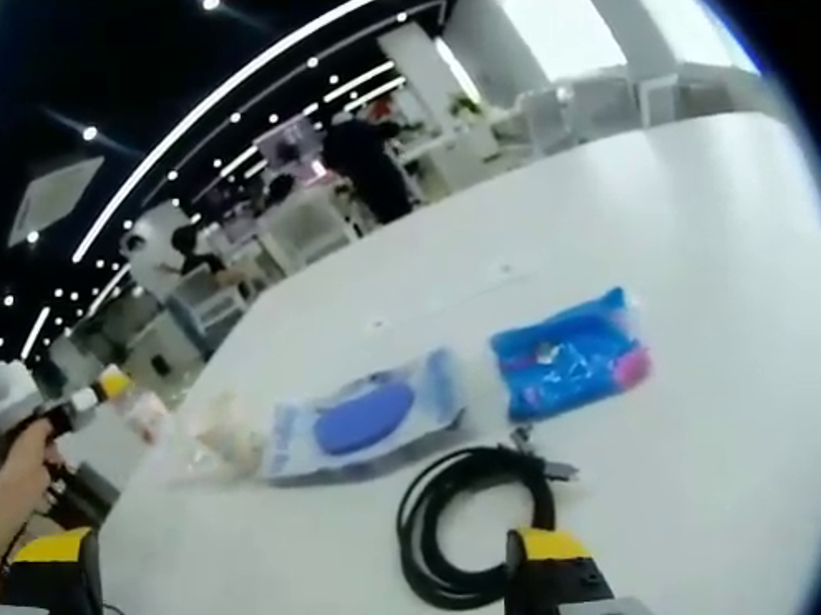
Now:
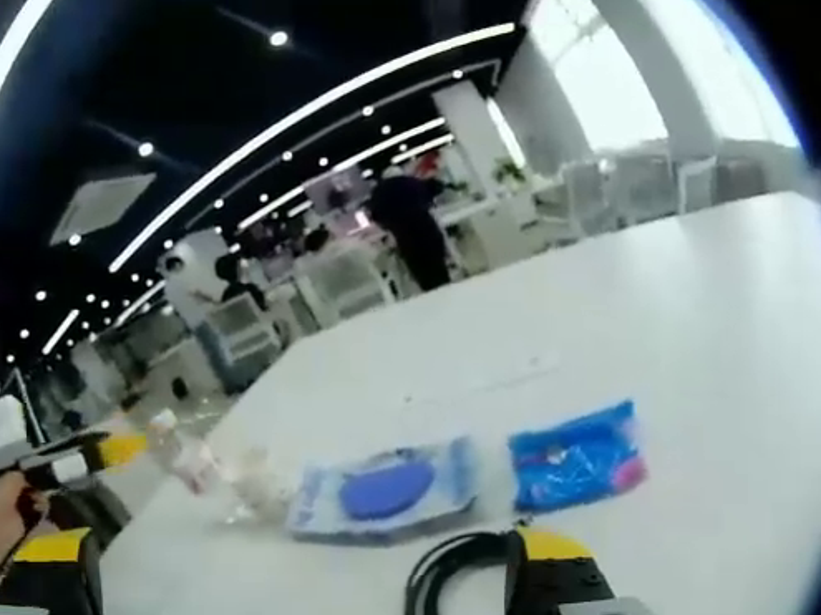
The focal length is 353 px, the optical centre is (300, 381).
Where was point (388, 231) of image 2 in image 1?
[346, 177]
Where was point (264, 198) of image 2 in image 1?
[218, 163]
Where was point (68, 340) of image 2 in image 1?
[44, 339]
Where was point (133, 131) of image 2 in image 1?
[76, 115]
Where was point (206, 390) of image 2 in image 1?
[186, 363]
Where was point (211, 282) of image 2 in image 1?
[173, 255]
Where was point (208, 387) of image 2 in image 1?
[187, 359]
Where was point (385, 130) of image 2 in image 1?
[333, 79]
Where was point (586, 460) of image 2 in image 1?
[580, 356]
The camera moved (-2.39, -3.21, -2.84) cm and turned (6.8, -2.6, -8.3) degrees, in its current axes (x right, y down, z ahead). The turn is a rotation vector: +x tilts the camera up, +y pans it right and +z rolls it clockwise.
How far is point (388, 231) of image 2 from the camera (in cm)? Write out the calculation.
Match in image 1: (346, 177)
Lens distortion: too large to triangulate
Depth by eye ≈ 250.0 cm
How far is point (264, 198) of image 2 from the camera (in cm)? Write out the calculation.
Match in image 1: (218, 163)
Lens distortion: too large to triangulate
Depth by eye ≈ 516.5 cm
